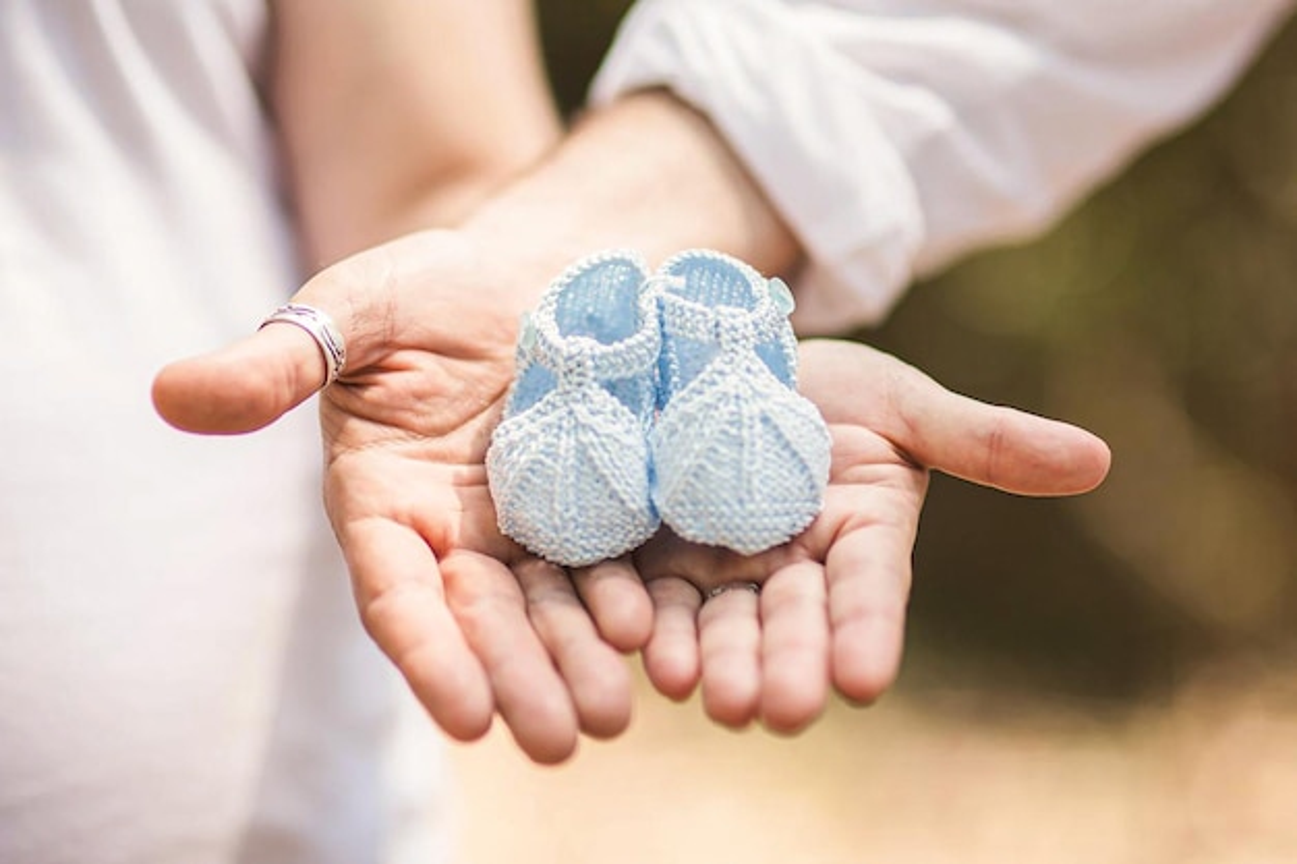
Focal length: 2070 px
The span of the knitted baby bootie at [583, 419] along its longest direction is 0.090 metres.
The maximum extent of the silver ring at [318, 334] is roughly 0.023 metres.
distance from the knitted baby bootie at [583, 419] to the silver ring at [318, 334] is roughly 0.082 metres
